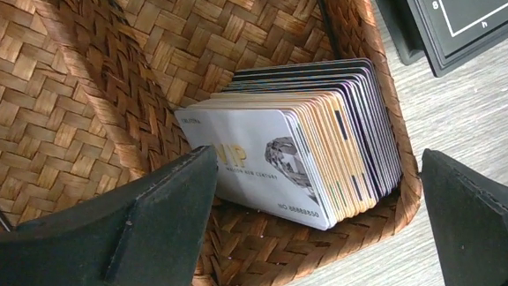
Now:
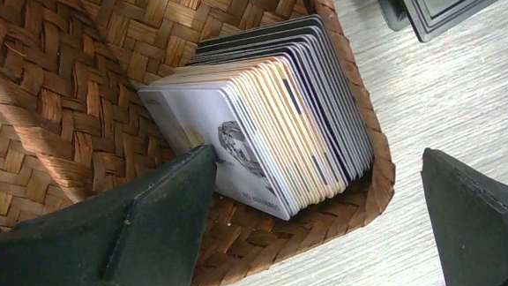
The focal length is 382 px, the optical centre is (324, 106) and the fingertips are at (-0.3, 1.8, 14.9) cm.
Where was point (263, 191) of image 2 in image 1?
[306, 207]
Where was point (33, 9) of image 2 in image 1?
[111, 39]
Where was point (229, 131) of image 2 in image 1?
[280, 146]
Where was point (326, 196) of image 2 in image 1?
[360, 211]
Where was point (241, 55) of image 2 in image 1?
[288, 86]
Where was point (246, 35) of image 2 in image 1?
[289, 69]
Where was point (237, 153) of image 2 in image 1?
[284, 166]
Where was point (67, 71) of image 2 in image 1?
[136, 95]
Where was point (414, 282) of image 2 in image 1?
out of view
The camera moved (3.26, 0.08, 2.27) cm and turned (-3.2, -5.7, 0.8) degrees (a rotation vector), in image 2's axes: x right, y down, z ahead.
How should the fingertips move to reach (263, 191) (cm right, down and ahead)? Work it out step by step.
Match in image 1: (306, 207)
Lens distortion: small
Corrected for the turn = (306, 207) rotated by (3.2, 5.7, -0.8) degrees = (345, 184)
Parallax in x = 345 - 263 = 82 px
Pixels from centre = 345 - 324 = 21 px
Depth = (focal length · move right - pixels from centre · move ahead) / parallax = (382 · 3.26 - 21 · 2.27) / 82 = (1245.32 - 47.67) / 82 = 1197.65 / 82 = 14.6 cm
Right of the camera = (x - centre x) · depth / focal length = (263 - 324) · 14.6 / 382 = -2.3 cm
Down from the camera = (y - centre y) · depth / focal length = (191 - 106) · 14.6 / 382 = 3.2 cm
From the fingertips = (right, down, depth) - fingertips = (-2.3, 3.2, 14.6) - (-0.3, 1.8, 14.9) = (-2.0, 1.4, -0.3) cm
Between the fingers? maybe
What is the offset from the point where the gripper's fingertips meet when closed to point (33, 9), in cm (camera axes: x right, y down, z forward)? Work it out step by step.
Match in image 1: (111, 39)
Lens distortion: small
Corrected for the turn = (111, 39) rotated by (3.2, 5.7, -0.8) degrees = (155, 23)
Parallax in x = 155 - 33 = 122 px
Pixels from centre = 155 - 324 = -169 px
Depth = (focal length · move right - pixels from centre · move ahead) / parallax = (382 · 3.26 - (-169) · 2.27) / 122 = (1245.32 - (-383.63)) / 122 = 1628.95 / 122 = 13.4 cm
Right of the camera = (x - centre x) · depth / focal length = (33 - 324) · 13.4 / 382 = -10.2 cm
Down from the camera = (y - centre y) · depth / focal length = (9 - 106) · 13.4 / 382 = -3.4 cm
From the fingertips = (right, down, depth) - fingertips = (-10.2, -3.4, 13.4) - (-0.3, 1.8, 14.9) = (-9.9, -5.2, -1.5) cm
Between the fingers? no
